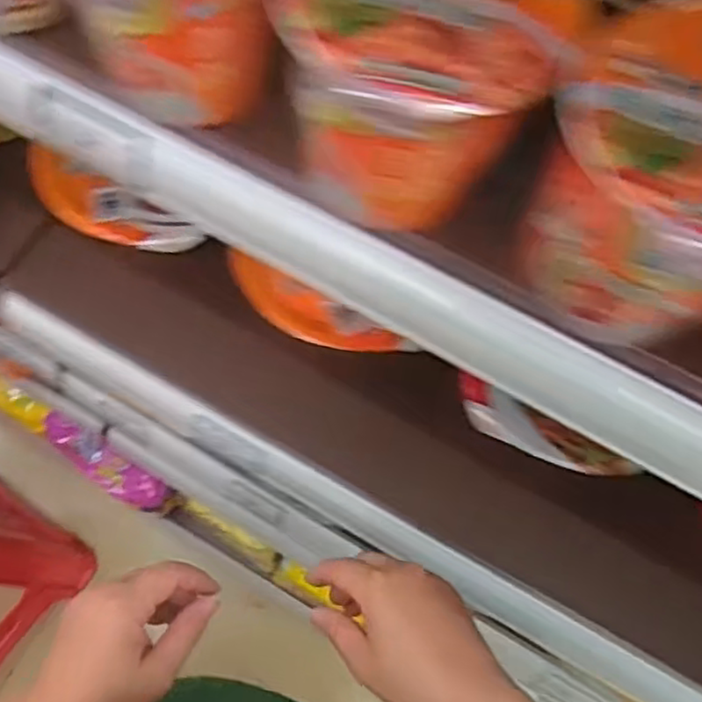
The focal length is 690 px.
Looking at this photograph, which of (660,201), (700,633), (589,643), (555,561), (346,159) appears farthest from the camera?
(555,561)

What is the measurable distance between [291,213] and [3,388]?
982 millimetres

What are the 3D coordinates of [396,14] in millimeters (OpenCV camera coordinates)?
(15, -118, 252)

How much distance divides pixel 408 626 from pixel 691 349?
200 millimetres

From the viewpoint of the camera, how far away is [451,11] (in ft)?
0.85

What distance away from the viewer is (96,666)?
0.35 metres

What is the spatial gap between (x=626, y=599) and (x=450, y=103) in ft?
1.90

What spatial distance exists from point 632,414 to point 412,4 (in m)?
0.21

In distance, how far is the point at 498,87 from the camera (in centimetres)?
24.8

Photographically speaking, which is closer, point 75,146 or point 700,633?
point 75,146

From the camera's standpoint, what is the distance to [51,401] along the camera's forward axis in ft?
3.42

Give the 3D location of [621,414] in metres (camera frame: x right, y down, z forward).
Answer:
(0.130, 0.031, 0.347)

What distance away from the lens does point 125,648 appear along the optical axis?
1.183 feet

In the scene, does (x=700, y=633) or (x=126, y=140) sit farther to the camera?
(x=700, y=633)

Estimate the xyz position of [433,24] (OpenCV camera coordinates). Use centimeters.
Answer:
(2.8, -11.4, 25.3)

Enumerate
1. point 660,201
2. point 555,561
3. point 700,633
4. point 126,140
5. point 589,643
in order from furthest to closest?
1. point 555,561
2. point 700,633
3. point 589,643
4. point 126,140
5. point 660,201

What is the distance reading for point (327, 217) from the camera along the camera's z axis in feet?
1.12

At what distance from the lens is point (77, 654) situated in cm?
35.5

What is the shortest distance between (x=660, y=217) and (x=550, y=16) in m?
0.09

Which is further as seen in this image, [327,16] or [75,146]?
[75,146]

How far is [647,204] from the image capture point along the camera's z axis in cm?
23.5

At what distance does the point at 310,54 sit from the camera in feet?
0.80

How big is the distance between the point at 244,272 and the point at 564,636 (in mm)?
380
